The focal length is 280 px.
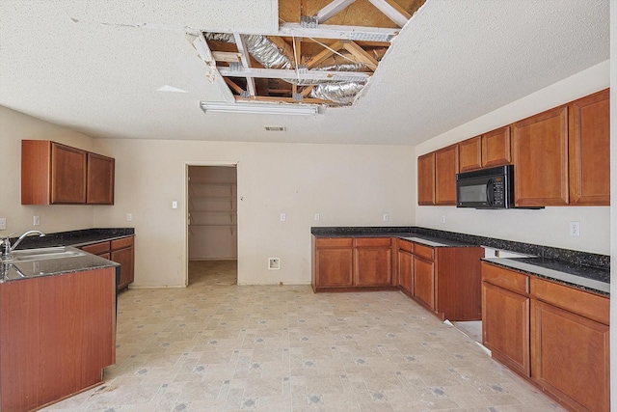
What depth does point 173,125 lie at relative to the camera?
11.7 feet

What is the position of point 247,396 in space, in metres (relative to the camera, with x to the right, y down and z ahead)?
(-0.41, 1.28, 1.89)

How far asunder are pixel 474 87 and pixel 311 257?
3079 millimetres

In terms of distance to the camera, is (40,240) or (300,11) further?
(40,240)

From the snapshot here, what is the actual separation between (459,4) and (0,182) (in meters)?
4.23

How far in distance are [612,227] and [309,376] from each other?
197 centimetres

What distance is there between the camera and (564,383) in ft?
5.58

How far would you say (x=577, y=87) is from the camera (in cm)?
217

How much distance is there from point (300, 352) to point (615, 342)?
6.49 ft

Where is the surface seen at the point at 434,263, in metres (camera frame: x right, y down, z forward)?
(1.41, 0.65, 3.14)

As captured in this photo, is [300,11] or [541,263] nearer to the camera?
[300,11]

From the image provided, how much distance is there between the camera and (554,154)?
2031 millimetres

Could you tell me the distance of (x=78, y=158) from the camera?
3.51 meters

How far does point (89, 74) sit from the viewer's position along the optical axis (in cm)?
213

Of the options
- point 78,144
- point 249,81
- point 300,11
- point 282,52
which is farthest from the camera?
point 78,144

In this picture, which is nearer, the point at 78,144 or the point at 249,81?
the point at 249,81

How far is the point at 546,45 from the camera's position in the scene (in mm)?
1768

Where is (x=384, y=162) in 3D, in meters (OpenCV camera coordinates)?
(1.26, -0.72, 4.67)

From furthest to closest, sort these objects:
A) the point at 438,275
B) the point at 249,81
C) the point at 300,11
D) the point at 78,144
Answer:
the point at 78,144
the point at 438,275
the point at 249,81
the point at 300,11

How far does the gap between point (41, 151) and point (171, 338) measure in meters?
2.51

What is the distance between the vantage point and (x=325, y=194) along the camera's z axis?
4.59m

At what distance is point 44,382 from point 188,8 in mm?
2421

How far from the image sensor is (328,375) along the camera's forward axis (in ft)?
6.89
